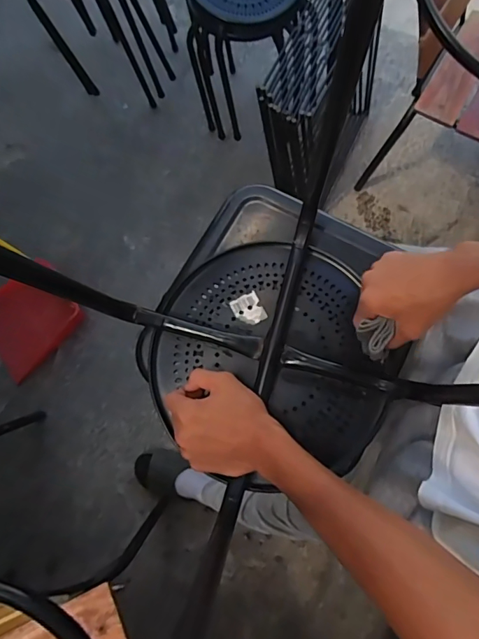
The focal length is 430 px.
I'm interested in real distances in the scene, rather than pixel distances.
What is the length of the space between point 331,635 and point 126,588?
20.24 inches

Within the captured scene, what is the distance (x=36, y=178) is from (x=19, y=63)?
45.6 cm

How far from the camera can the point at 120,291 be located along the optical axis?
1414mm

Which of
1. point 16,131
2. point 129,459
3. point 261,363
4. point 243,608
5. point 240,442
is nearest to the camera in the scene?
point 240,442

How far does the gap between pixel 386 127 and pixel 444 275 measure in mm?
1254

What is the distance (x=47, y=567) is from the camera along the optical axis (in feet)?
4.002

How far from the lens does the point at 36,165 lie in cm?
150.0

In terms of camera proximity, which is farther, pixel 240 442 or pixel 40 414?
pixel 40 414

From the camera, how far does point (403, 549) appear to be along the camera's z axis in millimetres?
320

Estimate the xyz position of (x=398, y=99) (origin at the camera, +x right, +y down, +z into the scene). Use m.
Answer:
(0.567, -0.786, 1.419)

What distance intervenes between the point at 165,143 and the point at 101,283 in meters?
0.533

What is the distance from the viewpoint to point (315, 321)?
52.6 centimetres

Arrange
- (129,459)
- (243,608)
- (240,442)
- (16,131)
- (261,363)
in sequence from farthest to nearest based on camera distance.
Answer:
(16,131) > (129,459) > (243,608) > (261,363) > (240,442)

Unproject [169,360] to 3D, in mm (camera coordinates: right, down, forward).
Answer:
(-82, 46, 538)

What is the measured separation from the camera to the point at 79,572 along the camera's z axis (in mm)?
1218

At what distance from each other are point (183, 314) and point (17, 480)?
97.2cm

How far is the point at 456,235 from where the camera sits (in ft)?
4.203

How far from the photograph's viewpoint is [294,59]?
1042mm

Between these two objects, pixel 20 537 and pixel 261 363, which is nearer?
pixel 261 363

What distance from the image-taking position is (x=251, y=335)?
523 mm

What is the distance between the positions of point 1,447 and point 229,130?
1.133 metres

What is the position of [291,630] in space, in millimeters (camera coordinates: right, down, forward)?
(133, 739, 1123)
